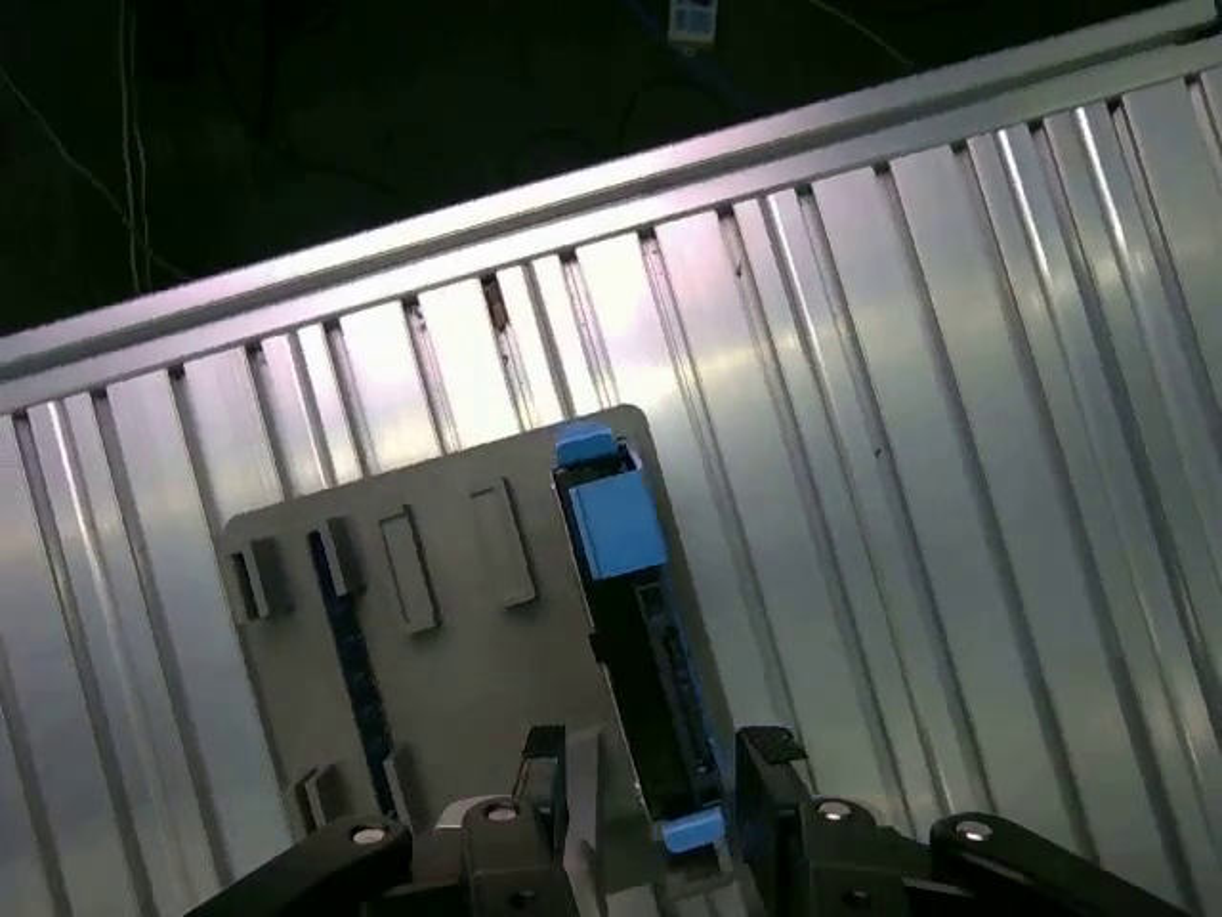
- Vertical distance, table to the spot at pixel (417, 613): 20 millimeters
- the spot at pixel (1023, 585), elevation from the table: 0 millimeters
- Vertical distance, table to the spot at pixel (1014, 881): 264 millimeters
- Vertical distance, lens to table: 365 millimeters
